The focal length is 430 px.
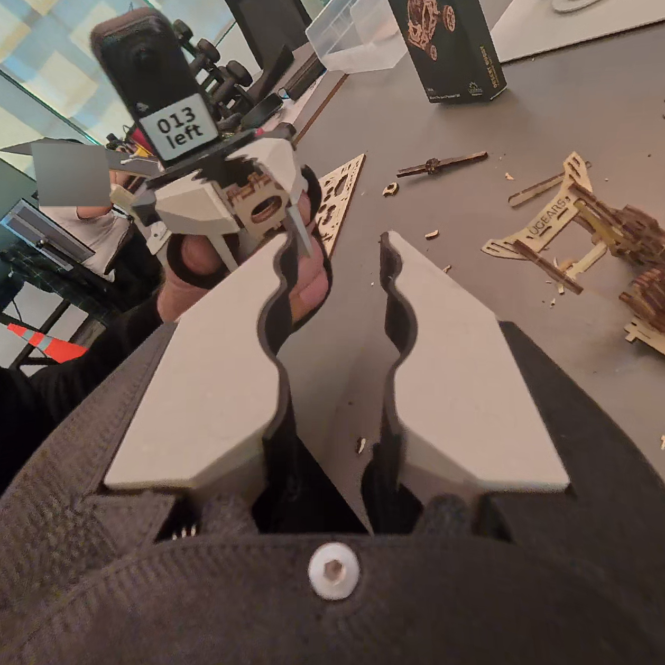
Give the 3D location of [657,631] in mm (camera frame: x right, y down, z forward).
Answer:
(37, 33, 53)

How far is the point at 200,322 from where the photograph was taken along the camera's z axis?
0.310ft

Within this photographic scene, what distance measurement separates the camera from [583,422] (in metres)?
0.07

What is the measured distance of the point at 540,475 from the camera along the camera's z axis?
67 mm

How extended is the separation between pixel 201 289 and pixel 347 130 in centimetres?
43.9

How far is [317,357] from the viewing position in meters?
0.36

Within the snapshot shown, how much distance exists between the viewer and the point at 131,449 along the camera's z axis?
7.1 centimetres

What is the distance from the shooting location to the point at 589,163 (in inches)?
10.14

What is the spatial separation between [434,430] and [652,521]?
0.03 meters

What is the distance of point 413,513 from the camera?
0.770 ft

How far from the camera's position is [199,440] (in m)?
0.07

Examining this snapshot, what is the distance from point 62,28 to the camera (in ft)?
12.67

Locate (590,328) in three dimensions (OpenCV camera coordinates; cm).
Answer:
(12.9, -0.4, 21.2)

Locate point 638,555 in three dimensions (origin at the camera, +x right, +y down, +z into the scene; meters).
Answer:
(0.039, 0.028, 0.058)

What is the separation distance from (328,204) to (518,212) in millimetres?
266
